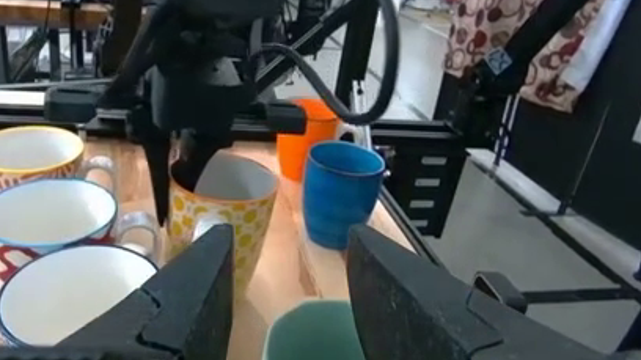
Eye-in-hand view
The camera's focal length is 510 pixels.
If a tag for the gripper must sit beside it facing away from the blue mug near (344, 184), should it go on the gripper's right or left side?
left

Rebuilding this photo as paper cutout layers, should the blue mug near (344, 184) be placed behind the yellow-rimmed mug near (245, 209)?
yes

If a gripper meant to grasp the leftmost of the blue mug near (344, 184) or the yellow-rimmed mug near (245, 209) in the image slipped onto the other one, which did it end up grasping?
the blue mug

